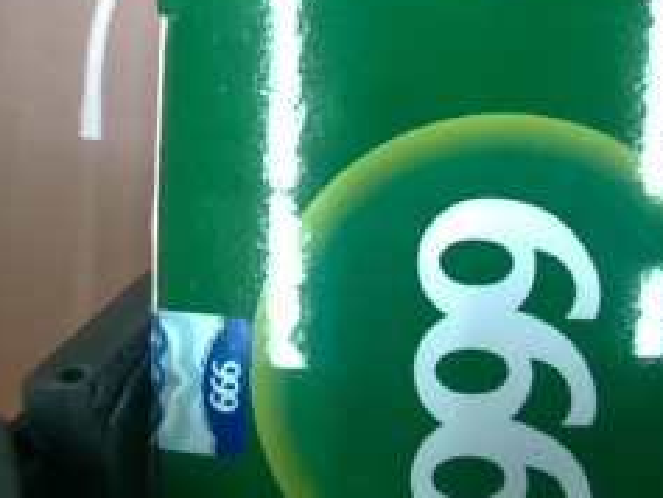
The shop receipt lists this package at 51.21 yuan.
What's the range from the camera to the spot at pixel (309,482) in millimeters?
72
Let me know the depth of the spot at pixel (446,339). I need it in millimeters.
69
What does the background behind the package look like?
It is a plain, smooth brownish-pink surface with a white streak on it.
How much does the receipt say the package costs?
51.21 yuan
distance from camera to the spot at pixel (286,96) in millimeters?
71
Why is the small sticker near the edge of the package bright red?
It isn't red; the sticker is dark blue and pale, silvery blue.
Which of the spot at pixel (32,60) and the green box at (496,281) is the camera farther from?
spot at pixel (32,60)
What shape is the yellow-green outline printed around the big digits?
It is curved like a circle, only part of which is in view.
